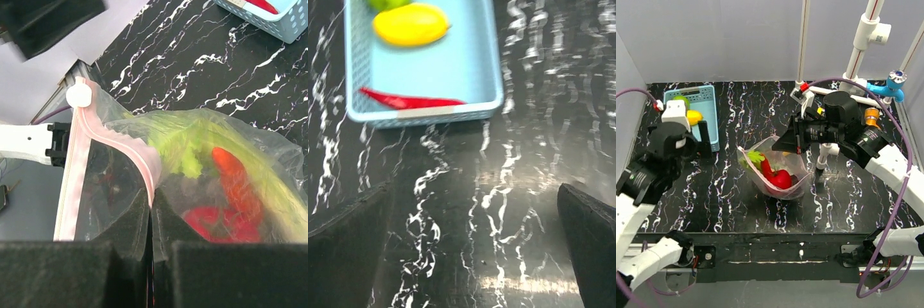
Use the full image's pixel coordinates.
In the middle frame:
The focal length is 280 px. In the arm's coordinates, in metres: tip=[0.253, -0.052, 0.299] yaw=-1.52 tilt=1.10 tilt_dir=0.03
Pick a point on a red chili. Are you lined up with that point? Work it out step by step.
Red chili: pixel (407, 101)
Where the gripper would land if lowered vertically: (469, 209)
Offset right in the picture ≈ -0.097 m
Offset up in the picture ≈ 0.161 m
Picture right, in the arm's axes = (cos(yaw), sin(yaw)) = (cos(-1.52), sin(-1.52)) = (0.051, -0.999)
Picture up, in the arm's axes = (-sin(yaw), cos(yaw)) = (0.999, 0.051)
Move = offset right × picture right + offset up × picture up = -0.097 × (0.051, -0.999) + 0.161 × (0.999, 0.051) = (0.156, 0.105) m
Goal = tip + move = (0.253, -0.052) + (0.156, 0.105) = (0.409, 0.053) m
Length of the move = √(0.156² + 0.105²) = 0.188 m
Lined up (within 0.02 m)? 0.188 ≥ 0.02, so no
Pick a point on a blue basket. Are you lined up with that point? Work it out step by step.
Blue basket: pixel (484, 64)
Where the gripper would land if lowered vertically: (469, 209)
Offset right in the picture ≈ 0.022 m
Offset up in the picture ≈ 0.233 m
Picture right, in the arm's axes = (cos(yaw), sin(yaw)) = (cos(-1.52), sin(-1.52)) = (0.051, -0.999)
Picture up, in the arm's axes = (-sin(yaw), cos(yaw)) = (0.999, 0.051)
Move = offset right × picture right + offset up × picture up = 0.022 × (0.051, -0.999) + 0.233 × (0.999, 0.051) = (0.234, -0.010) m
Goal = tip + move = (0.253, -0.052) + (0.234, -0.010) = (0.487, -0.062) m
Length of the move = √(0.234² + (-0.010)²) = 0.234 m
Lined up (within 0.02 m)? 0.234 ≥ 0.02, so no
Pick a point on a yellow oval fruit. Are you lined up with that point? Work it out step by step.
Yellow oval fruit: pixel (410, 24)
Where the gripper would land if lowered vertically: (469, 209)
Offset right in the picture ≈ -0.097 m
Offset up in the picture ≈ 0.285 m
Picture right, in the arm's axes = (cos(yaw), sin(yaw)) = (cos(-1.52), sin(-1.52)) = (0.051, -0.999)
Picture up, in the arm's axes = (-sin(yaw), cos(yaw)) = (0.999, 0.051)
Move = offset right × picture right + offset up × picture up = -0.097 × (0.051, -0.999) + 0.285 × (0.999, 0.051) = (0.280, 0.111) m
Goal = tip + move = (0.253, -0.052) + (0.280, 0.111) = (0.533, 0.059) m
Length of the move = √(0.280² + 0.111²) = 0.301 m
Lined up (within 0.02 m)? 0.301 ≥ 0.02, so no
